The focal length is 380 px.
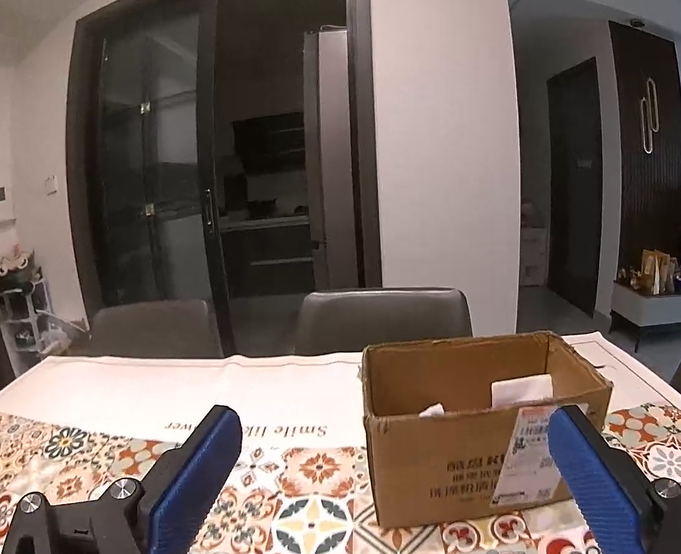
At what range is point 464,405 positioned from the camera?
1.424 ft

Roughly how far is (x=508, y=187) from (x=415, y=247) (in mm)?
454

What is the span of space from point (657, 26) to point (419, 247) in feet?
8.12

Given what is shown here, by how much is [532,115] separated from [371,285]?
112.72 inches

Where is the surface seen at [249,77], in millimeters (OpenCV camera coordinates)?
(-829, -1703, 2919)

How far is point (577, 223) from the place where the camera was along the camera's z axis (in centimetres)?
275.9

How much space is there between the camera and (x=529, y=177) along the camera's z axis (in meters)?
3.42

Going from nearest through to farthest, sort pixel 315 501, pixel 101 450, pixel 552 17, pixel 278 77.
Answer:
1. pixel 315 501
2. pixel 101 450
3. pixel 552 17
4. pixel 278 77

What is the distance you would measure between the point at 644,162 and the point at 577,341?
220.5cm

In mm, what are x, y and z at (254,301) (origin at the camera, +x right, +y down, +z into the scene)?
(-824, 230, 3610)

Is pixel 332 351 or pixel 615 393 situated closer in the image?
pixel 615 393

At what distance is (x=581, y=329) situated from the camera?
7.712 ft

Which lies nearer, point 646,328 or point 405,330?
point 405,330

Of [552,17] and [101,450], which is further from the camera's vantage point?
[552,17]

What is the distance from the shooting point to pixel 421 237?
1491mm

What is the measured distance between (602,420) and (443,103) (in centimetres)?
135.7

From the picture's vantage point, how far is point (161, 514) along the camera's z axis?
6.8 centimetres

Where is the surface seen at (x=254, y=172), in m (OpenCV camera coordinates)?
(-0.850, -1.016, 3.586)

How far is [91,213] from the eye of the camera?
5.511 feet

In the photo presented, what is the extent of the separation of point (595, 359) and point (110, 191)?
2.07m

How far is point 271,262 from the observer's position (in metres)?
3.53

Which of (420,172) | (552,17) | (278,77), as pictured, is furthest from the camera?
(278,77)

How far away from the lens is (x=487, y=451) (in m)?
0.29
